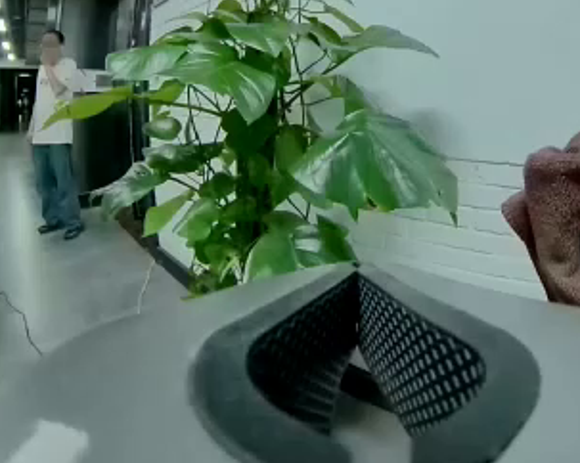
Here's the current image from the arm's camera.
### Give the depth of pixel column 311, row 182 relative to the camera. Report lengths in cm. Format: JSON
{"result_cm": 35.6}

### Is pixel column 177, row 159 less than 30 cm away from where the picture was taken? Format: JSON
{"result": false}

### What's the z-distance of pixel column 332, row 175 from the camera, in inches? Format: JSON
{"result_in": 13.7}

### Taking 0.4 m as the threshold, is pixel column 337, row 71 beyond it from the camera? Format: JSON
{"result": true}

